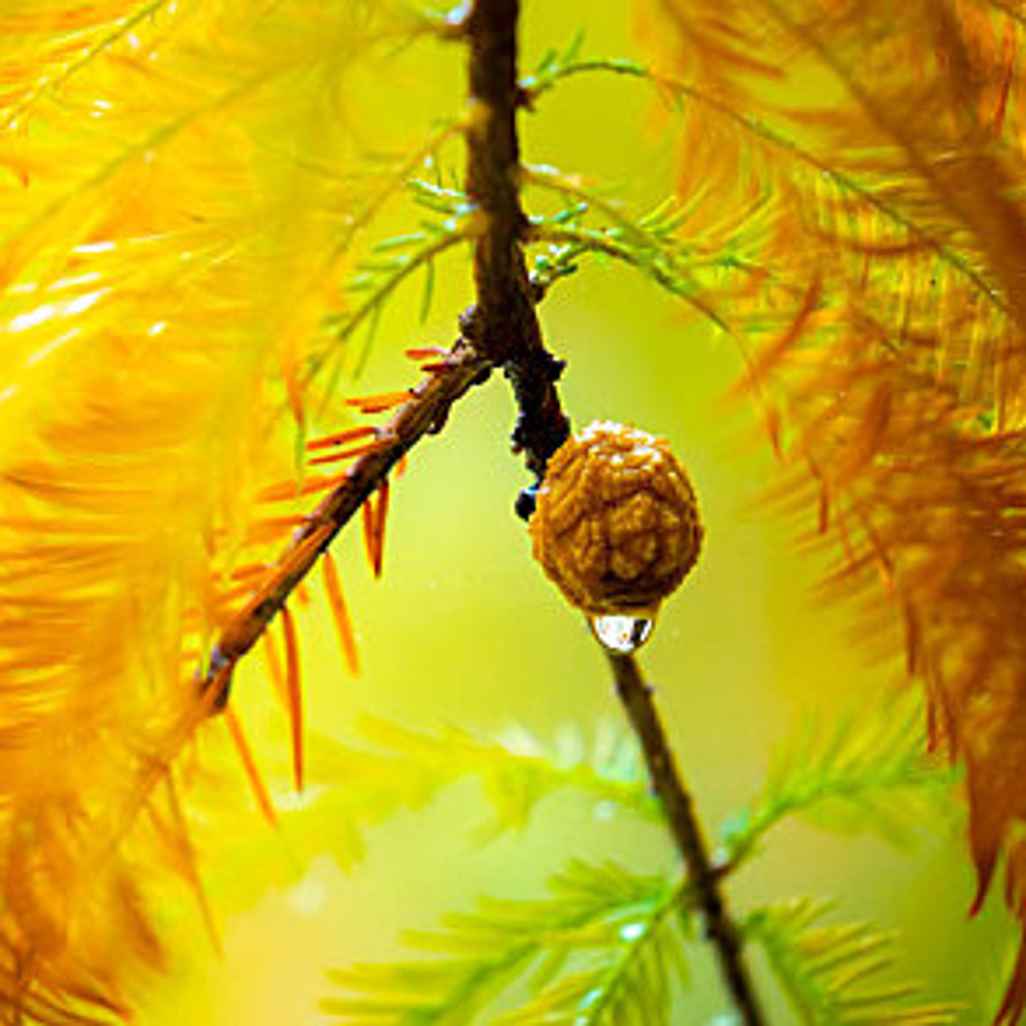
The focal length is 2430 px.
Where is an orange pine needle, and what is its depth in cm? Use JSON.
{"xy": [295, 691], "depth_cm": 25.4}
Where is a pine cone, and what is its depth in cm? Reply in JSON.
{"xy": [618, 523], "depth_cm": 23.5}
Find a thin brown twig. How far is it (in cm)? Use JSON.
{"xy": [344, 502], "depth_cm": 24.9}
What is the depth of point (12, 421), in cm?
24.1
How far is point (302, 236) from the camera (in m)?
0.232
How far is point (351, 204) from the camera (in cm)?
23.4
